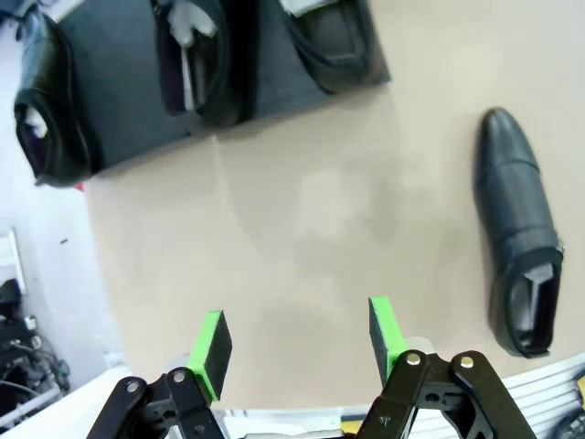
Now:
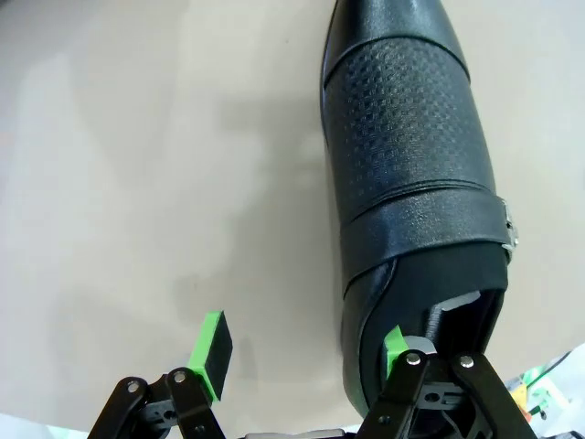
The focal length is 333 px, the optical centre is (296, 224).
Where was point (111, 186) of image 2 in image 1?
[370, 242]
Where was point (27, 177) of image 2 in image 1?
[311, 239]
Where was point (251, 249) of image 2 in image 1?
[444, 270]
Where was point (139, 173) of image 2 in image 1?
[386, 235]
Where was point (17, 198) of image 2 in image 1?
[301, 251]
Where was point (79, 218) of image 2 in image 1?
[349, 260]
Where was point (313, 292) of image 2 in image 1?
[474, 291]
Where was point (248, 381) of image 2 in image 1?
[438, 350]
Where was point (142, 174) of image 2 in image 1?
[388, 235]
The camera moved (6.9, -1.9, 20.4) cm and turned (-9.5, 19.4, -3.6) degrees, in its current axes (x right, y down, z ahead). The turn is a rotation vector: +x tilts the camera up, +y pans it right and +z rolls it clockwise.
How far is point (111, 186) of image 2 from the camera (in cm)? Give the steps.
Match in image 1: (370, 242)
Lens distortion: too large to triangulate
Depth ≈ 18.0 cm
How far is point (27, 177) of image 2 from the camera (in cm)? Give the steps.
Match in image 1: (311, 239)
Lens distortion: too large to triangulate
Depth ≈ 17.1 cm
